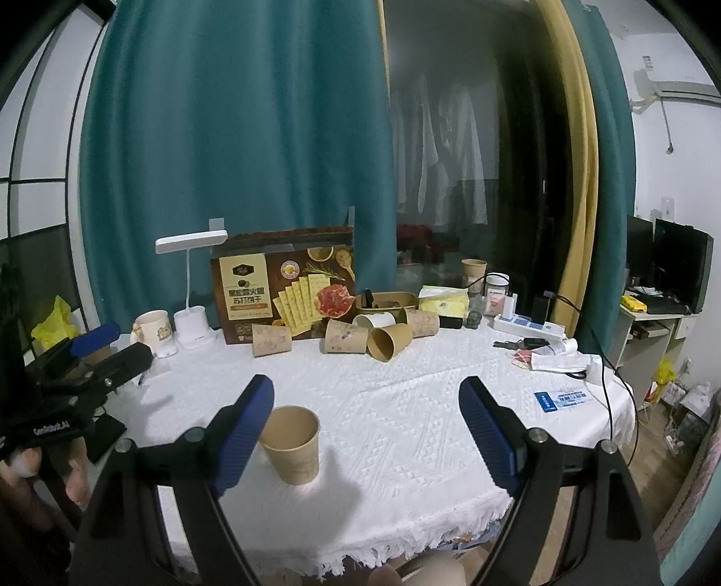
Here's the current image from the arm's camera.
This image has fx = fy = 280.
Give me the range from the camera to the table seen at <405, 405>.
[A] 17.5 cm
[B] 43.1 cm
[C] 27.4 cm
[B] 43.1 cm
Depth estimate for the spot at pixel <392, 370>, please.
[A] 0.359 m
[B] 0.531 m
[B] 0.531 m
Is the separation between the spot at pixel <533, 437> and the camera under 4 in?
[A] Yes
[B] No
[A] Yes
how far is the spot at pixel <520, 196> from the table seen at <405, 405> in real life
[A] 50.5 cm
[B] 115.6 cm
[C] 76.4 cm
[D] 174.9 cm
[B] 115.6 cm
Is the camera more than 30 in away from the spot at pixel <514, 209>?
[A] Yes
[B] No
[A] Yes
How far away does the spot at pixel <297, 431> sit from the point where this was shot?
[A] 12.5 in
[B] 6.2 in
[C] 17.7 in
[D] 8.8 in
[A] 12.5 in
